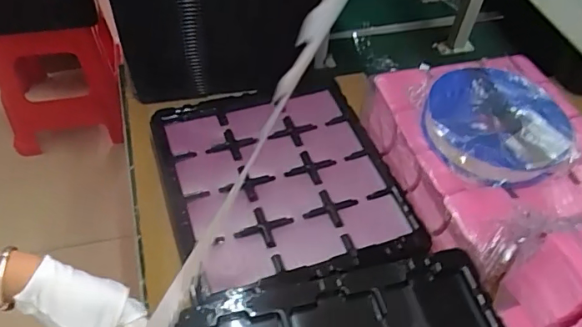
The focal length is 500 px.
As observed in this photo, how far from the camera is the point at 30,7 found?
1.299 metres

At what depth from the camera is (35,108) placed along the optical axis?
5.403ft

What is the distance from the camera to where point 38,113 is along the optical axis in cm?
165.0

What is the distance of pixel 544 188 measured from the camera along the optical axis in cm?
68.9

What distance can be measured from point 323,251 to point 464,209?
19.5cm

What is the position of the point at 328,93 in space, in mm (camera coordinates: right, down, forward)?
(66, -122, 877)

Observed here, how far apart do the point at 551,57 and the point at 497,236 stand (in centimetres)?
60.1

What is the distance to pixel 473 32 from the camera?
1.060 m

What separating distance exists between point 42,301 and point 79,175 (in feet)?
4.946

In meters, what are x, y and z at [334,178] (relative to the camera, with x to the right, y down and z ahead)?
(0.067, 0.024, 0.771)

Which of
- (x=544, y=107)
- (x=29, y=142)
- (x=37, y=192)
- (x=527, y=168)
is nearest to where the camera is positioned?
(x=527, y=168)

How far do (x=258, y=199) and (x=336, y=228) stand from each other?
0.122 metres

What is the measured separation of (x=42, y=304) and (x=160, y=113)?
0.437m

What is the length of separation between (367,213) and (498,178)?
185 mm

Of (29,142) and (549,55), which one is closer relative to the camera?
(549,55)

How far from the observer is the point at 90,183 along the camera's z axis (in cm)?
185.4

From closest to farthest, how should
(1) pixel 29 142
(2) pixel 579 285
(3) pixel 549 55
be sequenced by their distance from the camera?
(2) pixel 579 285
(3) pixel 549 55
(1) pixel 29 142

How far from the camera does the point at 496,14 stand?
107.8cm

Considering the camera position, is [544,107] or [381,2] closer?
[544,107]

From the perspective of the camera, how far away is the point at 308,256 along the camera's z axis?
0.688 meters

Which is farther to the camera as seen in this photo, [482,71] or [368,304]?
[482,71]

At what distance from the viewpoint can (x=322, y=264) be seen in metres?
0.684

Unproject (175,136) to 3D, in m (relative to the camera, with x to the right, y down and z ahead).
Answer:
(-0.186, -0.044, 0.811)
